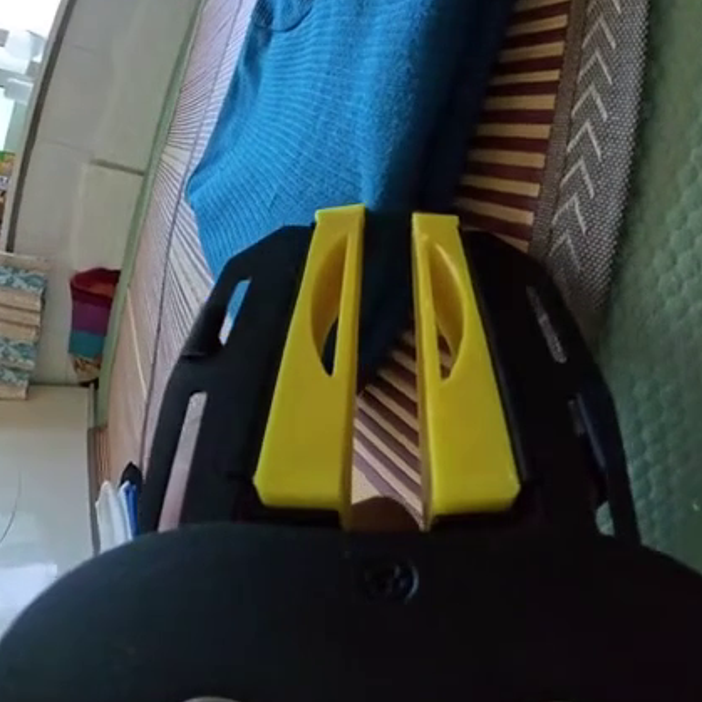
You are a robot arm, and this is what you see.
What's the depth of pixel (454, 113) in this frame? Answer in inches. 8.2 inches
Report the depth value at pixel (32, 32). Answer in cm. 162.0 centimeters
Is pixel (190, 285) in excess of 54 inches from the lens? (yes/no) No
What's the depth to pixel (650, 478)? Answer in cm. 17.4 centimeters
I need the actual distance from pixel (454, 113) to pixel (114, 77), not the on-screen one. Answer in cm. 225.7 centimeters
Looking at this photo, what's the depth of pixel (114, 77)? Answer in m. 1.781 meters
